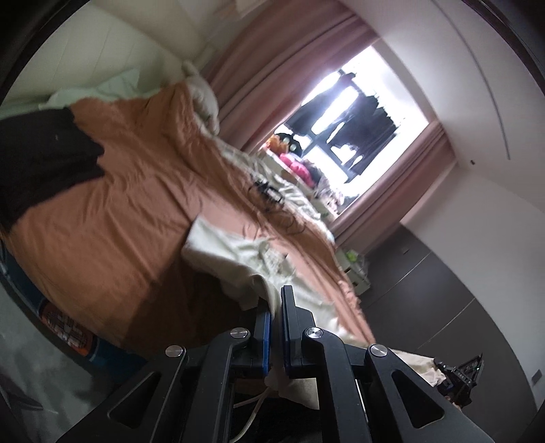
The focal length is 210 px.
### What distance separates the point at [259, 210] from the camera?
1093 mm

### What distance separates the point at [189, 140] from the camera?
909 mm

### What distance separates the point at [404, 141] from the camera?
2200 mm

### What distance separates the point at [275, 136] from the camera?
2185 mm

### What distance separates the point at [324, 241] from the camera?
1353 mm

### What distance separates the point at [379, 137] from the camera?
2061 mm

